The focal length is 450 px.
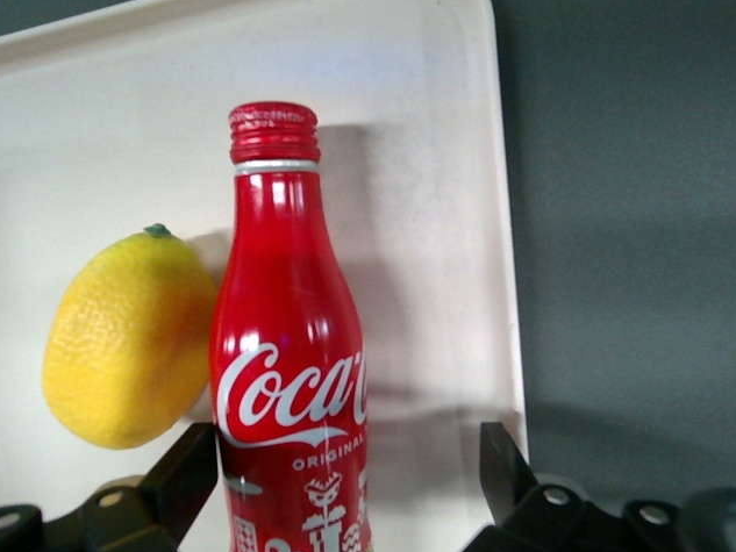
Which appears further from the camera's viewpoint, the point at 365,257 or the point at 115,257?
the point at 365,257

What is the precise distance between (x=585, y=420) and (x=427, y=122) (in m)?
0.129

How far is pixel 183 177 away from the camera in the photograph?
19.6 centimetres

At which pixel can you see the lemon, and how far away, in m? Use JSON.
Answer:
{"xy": [124, 339], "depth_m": 0.143}

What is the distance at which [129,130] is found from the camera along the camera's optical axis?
7.91 inches

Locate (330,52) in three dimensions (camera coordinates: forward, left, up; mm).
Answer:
(176, 15, 88)

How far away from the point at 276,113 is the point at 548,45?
4.03 inches

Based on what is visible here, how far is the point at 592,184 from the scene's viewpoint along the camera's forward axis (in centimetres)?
16.1

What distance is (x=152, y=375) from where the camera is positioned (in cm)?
14.9

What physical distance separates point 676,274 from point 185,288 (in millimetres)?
174

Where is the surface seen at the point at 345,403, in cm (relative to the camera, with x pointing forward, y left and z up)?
(13.6, 0.7, -3.9)

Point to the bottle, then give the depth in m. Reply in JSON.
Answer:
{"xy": [291, 348], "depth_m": 0.126}

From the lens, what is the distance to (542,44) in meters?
0.160

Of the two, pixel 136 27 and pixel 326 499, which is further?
pixel 136 27

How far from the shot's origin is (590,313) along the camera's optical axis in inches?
6.52

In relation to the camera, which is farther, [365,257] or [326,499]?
[365,257]

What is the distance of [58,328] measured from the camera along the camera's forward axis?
5.80 inches

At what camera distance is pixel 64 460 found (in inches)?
9.05

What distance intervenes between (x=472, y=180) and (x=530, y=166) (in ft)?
0.071
